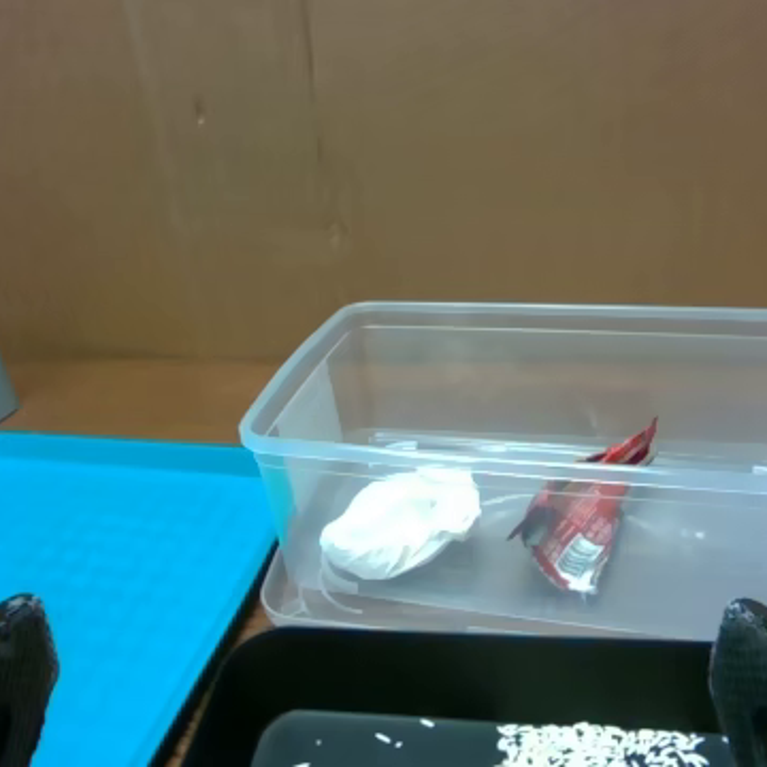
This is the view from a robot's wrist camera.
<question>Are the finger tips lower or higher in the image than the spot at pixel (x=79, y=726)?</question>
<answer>higher</answer>
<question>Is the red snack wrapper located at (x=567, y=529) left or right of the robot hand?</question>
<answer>right</answer>
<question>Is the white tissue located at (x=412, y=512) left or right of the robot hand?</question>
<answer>right</answer>
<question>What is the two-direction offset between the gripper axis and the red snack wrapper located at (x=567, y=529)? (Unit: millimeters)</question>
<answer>right by 81 mm and down by 113 mm</answer>
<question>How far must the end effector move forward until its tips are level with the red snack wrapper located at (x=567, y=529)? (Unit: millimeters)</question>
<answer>roughly 177 mm</answer>
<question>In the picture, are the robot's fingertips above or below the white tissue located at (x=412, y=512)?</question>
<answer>below</answer>
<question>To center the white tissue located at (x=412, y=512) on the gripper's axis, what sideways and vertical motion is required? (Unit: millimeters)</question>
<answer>right by 15 mm and down by 141 mm</answer>
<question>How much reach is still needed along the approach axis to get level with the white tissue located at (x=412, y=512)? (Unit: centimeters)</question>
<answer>roughly 22.8 cm</answer>
